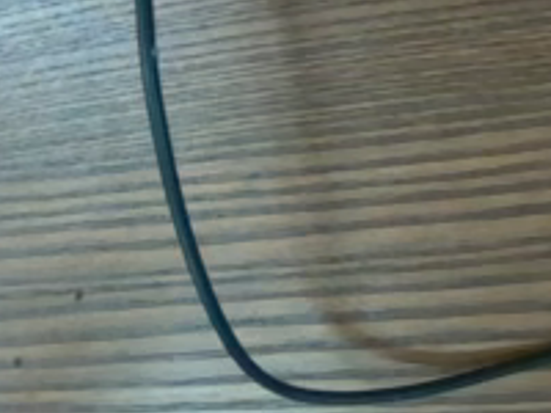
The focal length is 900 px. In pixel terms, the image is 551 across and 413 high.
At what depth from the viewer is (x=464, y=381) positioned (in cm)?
24.2

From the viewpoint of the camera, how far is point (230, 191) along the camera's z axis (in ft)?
0.81

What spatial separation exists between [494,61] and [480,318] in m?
0.07

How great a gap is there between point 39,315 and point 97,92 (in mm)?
73

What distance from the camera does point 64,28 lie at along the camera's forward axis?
0.25m

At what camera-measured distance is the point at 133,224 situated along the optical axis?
259mm

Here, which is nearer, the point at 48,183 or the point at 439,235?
the point at 439,235

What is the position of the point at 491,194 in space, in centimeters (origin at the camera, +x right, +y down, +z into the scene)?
(5.5, -0.3, 22.9)

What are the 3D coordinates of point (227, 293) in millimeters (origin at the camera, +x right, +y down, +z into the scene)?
(-14, 25, 256)

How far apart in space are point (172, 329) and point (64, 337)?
0.120 feet

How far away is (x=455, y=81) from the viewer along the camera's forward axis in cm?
22.5

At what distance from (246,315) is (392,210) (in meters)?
0.05

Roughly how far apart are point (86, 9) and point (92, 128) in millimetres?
32

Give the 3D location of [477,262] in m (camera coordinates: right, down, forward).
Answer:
(0.053, 0.015, 0.234)

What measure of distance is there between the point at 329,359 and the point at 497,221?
62 mm

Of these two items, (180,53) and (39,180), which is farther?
(39,180)

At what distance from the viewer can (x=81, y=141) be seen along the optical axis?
257 millimetres

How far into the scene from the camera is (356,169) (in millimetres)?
237

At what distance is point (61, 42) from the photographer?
25.1cm

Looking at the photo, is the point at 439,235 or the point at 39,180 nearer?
the point at 439,235

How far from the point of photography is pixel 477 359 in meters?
0.24
